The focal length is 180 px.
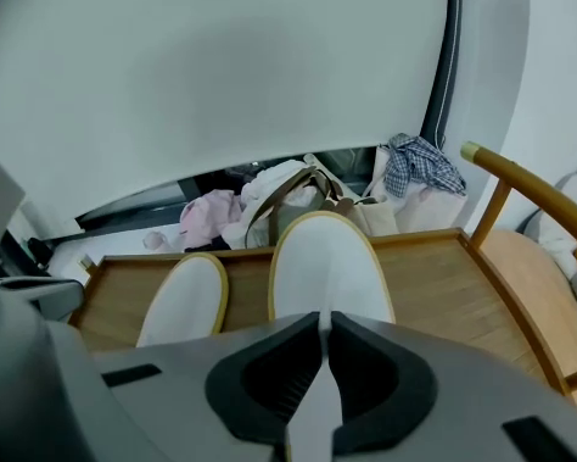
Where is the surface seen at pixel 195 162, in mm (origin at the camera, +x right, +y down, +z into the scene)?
(-311, -218, 574)

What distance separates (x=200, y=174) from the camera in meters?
0.65

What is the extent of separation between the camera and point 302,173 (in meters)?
0.48

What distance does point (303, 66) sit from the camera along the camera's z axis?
0.39 metres

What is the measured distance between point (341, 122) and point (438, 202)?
0.37 meters

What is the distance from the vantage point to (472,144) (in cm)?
15.9

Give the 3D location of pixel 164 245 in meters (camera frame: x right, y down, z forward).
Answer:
(-0.438, 0.052, 0.617)

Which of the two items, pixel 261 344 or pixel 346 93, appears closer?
pixel 261 344

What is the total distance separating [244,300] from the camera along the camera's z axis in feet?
0.70

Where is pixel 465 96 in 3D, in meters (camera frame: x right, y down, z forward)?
(0.477, -0.386, 0.295)

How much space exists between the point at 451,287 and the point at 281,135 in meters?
0.56

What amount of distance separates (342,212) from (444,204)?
268 mm

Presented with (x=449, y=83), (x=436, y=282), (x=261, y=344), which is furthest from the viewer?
(x=449, y=83)

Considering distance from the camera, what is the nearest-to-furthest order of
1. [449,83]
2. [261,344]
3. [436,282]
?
[261,344], [436,282], [449,83]

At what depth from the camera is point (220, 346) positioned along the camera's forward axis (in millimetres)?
72

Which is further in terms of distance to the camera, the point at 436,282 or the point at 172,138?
the point at 172,138

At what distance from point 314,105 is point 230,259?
47.3 cm

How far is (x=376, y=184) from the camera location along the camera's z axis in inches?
23.07

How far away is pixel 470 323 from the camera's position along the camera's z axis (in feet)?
0.40

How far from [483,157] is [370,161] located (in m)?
0.62

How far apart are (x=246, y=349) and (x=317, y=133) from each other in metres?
0.58

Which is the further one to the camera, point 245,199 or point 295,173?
point 245,199

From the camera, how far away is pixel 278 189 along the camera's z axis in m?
0.49
